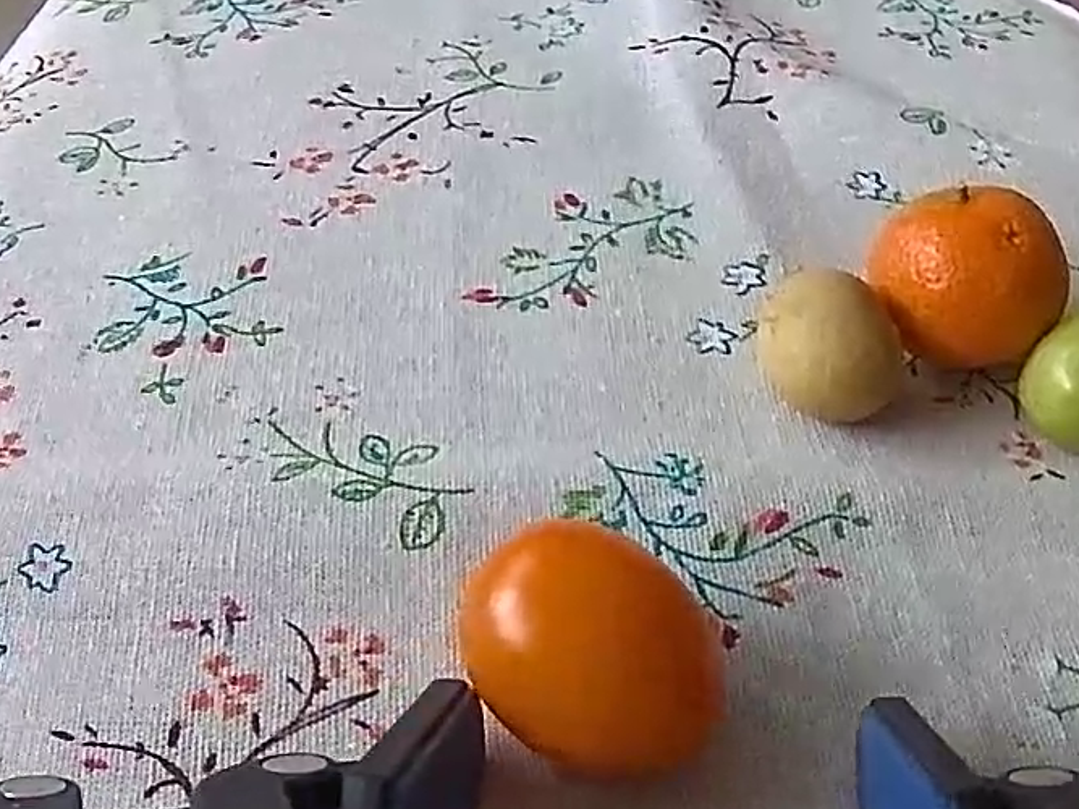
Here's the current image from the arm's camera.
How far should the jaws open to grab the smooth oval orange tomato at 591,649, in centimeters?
3.6
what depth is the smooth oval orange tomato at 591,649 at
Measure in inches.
5.7
